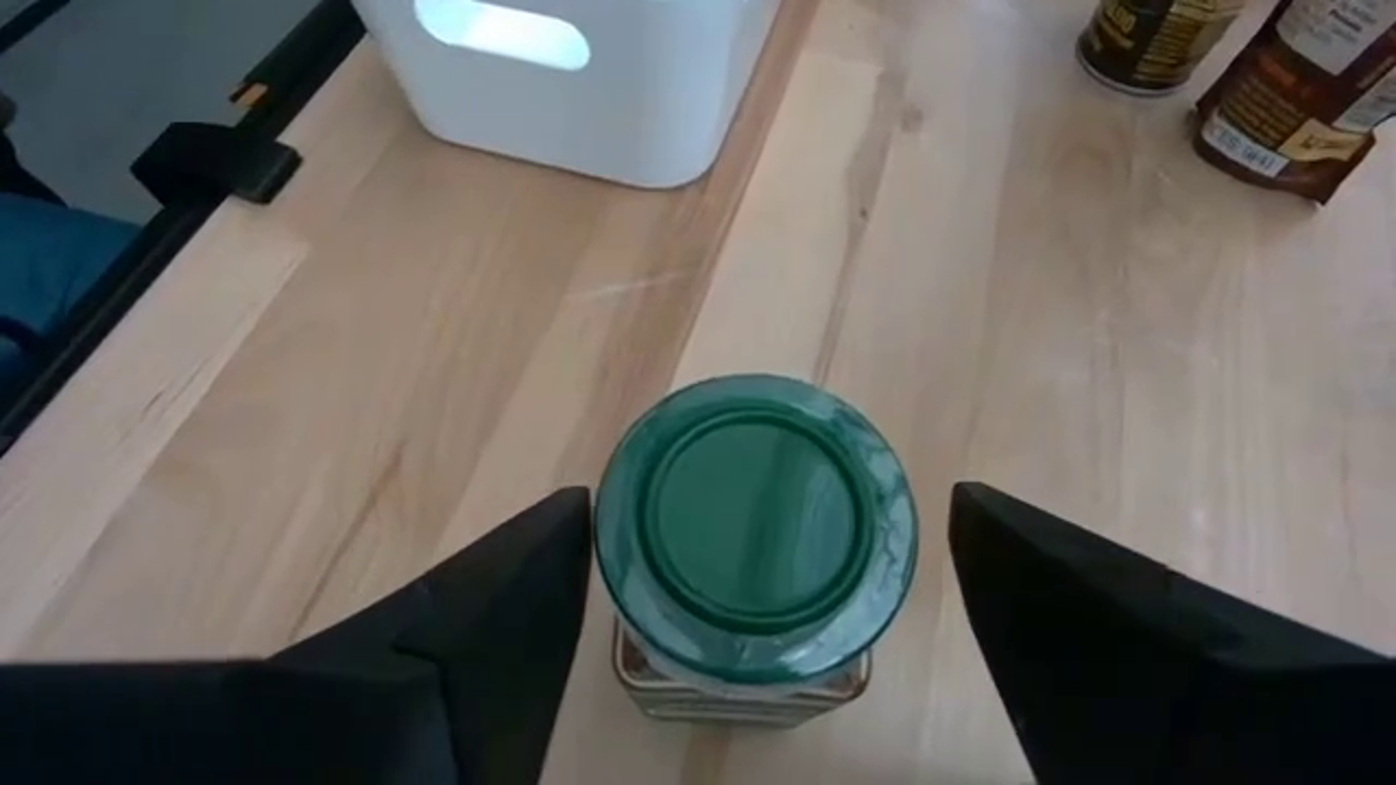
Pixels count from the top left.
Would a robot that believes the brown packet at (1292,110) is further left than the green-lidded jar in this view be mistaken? Yes.
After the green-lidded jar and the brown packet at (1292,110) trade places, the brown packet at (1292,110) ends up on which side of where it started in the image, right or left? Left.
